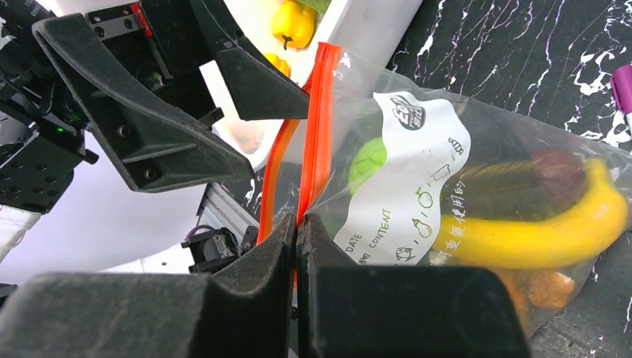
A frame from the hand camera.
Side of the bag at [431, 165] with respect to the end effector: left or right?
right
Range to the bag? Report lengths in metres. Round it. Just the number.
0.17
